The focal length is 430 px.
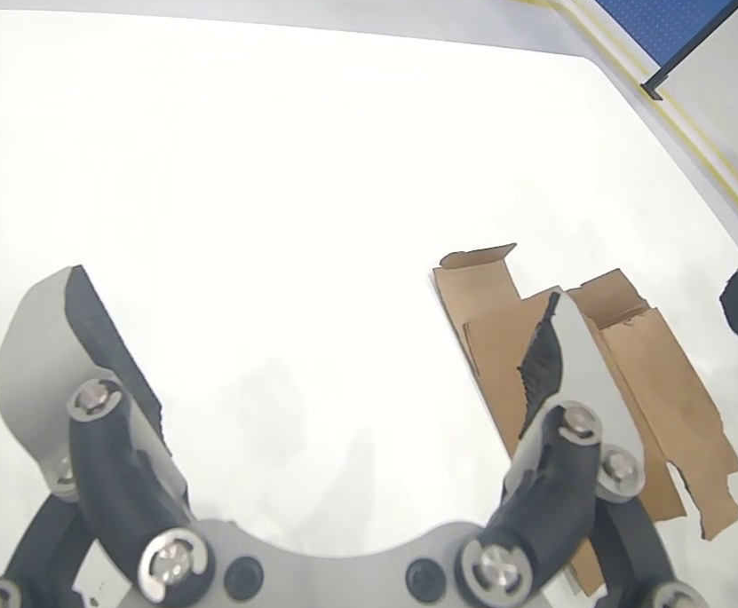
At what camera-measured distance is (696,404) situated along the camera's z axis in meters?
0.281

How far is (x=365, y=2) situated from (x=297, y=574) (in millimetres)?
2182

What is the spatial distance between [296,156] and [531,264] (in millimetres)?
216

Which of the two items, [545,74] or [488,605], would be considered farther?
[545,74]

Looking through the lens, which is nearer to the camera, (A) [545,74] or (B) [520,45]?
(A) [545,74]

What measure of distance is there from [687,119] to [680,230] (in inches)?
109.96

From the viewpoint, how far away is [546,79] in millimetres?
560

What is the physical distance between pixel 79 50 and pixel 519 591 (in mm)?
357

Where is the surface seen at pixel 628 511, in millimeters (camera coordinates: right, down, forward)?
(49, 39, 83)

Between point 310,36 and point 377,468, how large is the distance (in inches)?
14.49

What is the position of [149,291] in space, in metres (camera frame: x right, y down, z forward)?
(-0.115, -0.006, 0.215)

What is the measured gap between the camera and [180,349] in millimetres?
212

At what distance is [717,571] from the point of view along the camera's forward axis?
1.058 ft

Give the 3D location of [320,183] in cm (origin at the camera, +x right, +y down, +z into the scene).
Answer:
(-3.5, -8.7, 30.1)

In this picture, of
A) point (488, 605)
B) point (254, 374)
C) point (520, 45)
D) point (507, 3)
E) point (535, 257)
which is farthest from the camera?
point (507, 3)

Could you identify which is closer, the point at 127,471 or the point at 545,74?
the point at 127,471

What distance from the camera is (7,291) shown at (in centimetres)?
18.4

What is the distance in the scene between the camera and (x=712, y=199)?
7.887 feet

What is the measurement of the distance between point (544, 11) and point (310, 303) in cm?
326.9

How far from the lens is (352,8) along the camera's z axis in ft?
5.574

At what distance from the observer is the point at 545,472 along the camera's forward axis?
7.8cm

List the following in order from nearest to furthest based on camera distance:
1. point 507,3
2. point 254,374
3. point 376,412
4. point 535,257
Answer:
point 254,374 → point 376,412 → point 535,257 → point 507,3

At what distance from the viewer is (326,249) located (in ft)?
0.914
